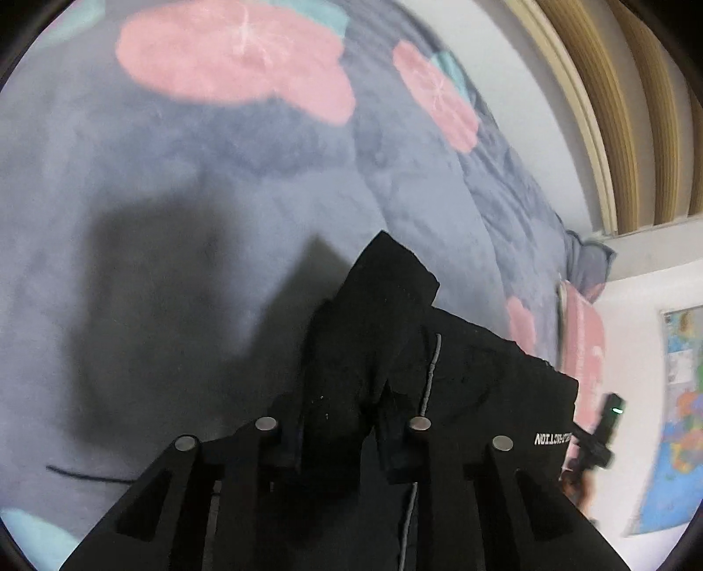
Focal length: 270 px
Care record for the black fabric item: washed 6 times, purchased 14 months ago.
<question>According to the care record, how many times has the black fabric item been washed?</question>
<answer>It has been washed 6 times.</answer>
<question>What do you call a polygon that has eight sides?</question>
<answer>A polygon with eight sides is called an octagon.</answer>
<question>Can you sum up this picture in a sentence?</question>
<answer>A wide-angle view shows black gripper jaws holding a piece of black fabric above bedding with a flower pattern, with a wall and a colourful poster off to the right.</answer>
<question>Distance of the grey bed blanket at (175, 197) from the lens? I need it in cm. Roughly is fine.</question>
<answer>11 centimetres</answer>
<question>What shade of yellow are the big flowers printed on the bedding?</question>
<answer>The big flowers aren't yellow; they're pink.</answer>
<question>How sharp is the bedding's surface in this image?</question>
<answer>Rather soft and slightly blurry</answer>
